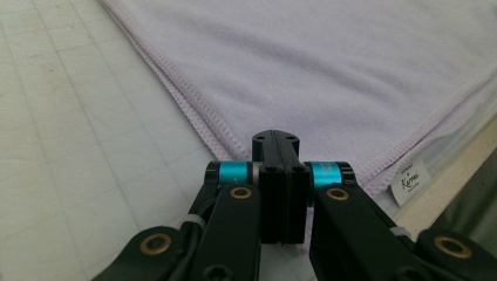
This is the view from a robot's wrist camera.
Jaw opening for the small white label? Tell me briefly.

Close to 1.1 cm.

